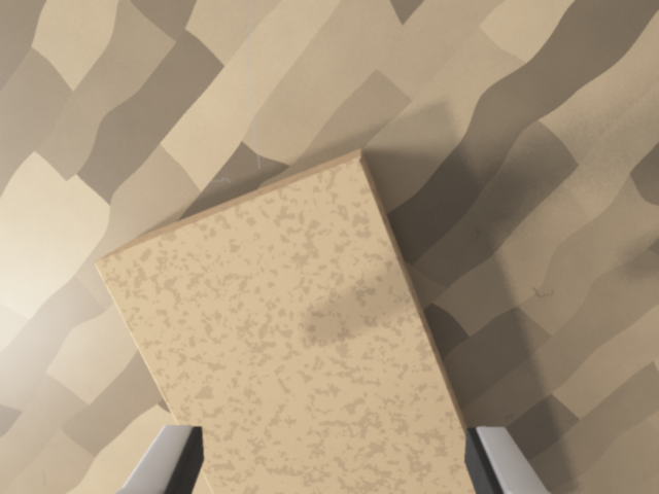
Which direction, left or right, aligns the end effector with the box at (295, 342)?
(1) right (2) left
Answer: 2
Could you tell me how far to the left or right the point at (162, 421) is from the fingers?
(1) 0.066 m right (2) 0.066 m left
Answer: 2
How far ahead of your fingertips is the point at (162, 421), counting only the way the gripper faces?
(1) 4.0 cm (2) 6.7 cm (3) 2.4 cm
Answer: 2
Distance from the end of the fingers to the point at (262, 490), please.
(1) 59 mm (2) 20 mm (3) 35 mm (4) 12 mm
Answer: 1
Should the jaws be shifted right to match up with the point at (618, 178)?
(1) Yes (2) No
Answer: 1
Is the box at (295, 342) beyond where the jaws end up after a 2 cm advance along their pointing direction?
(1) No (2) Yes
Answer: 2
